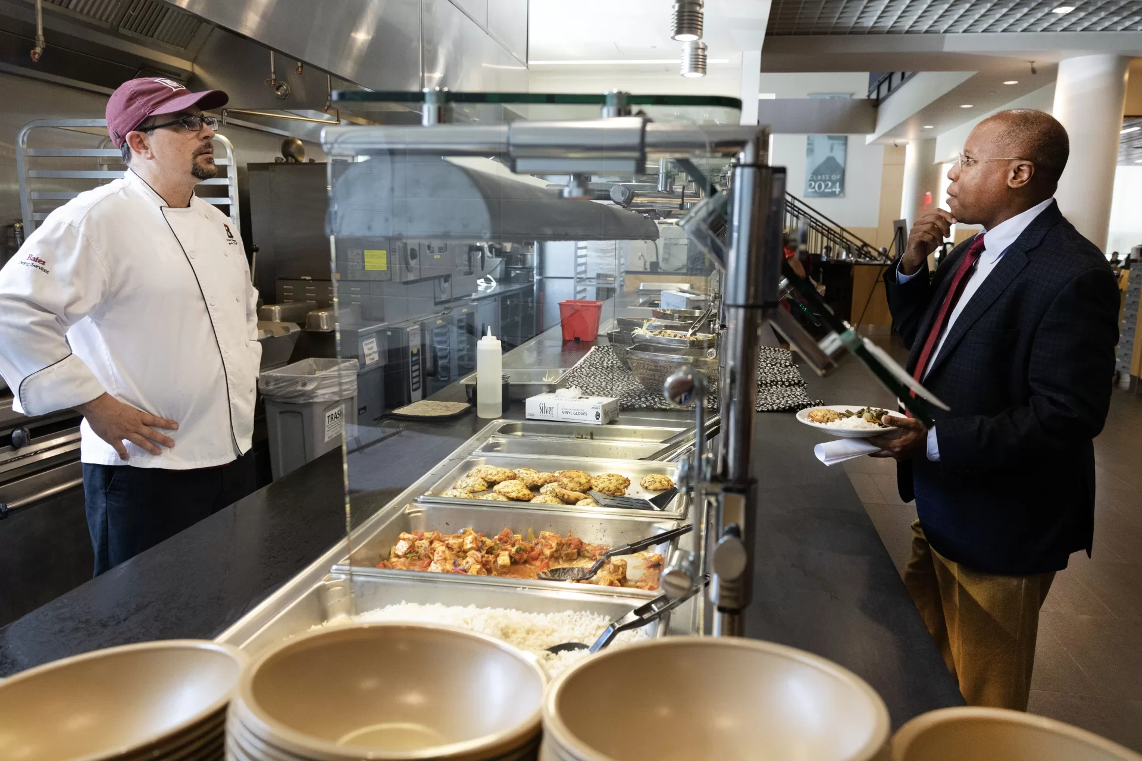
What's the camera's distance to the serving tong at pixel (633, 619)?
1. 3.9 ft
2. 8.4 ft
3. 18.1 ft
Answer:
1.
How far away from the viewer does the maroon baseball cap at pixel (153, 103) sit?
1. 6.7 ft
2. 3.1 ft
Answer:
1.
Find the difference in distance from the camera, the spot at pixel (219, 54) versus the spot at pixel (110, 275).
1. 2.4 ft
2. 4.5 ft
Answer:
2.
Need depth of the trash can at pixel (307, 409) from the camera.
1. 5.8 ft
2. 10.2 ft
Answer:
2.
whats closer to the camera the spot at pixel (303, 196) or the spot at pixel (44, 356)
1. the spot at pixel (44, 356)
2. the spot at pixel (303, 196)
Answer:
1.
